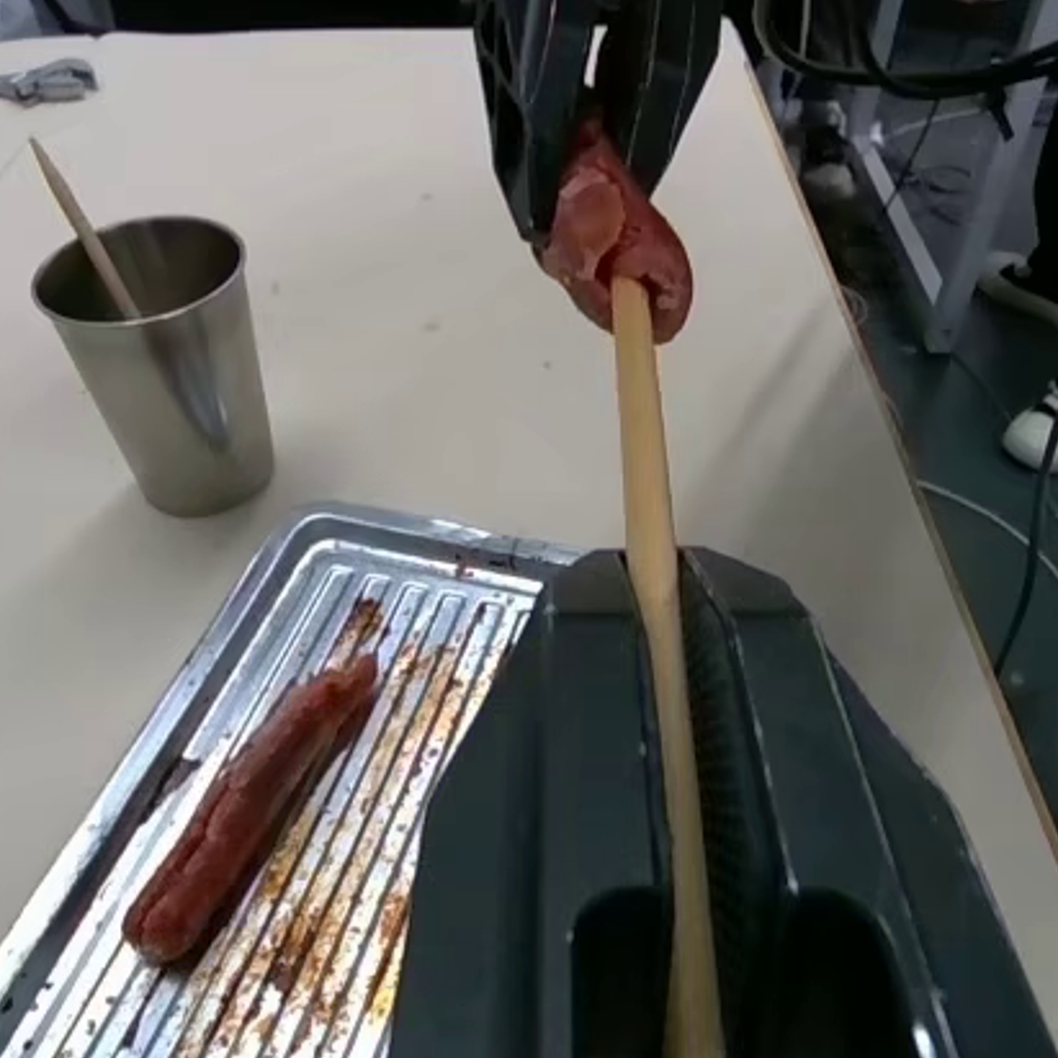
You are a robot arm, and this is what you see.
The real width of the cup at column 171, row 361 is roughly 0.054 m.
The length of the cup at column 171, row 361 is about 0.098 m.
From where the picture was taken, the skewer at column 637, row 449 is about 0.108 m away.
